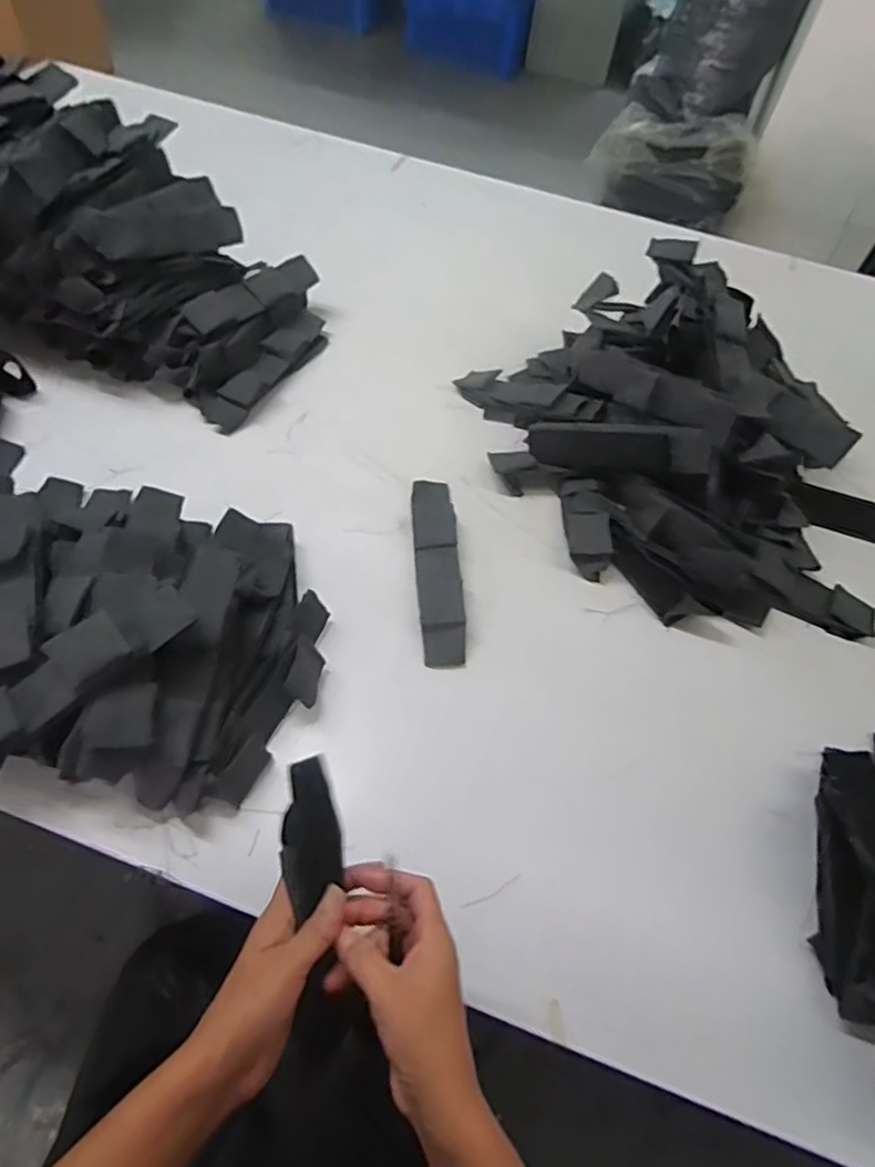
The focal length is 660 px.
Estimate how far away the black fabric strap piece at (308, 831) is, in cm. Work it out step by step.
Opposite edges: (298, 761), (310, 917)
Physical span: about 10.3 cm
Span in the image = sqrt((310 - 298)^2 + (917 - 761)^2) = 156 px
Depth = focal length * physical span / span in the image = 660 * 10.3 / 156 = 43.6 cm
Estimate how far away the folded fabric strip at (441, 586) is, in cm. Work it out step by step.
Opposite edges: (428, 481), (447, 669)
Physical span: about 20.2 cm
Span in the image = sqrt((447 - 428)^2 + (669 - 481)^2) = 189 px
Depth = focal length * physical span / span in the image = 660 * 20.2 / 189 = 70.5 cm
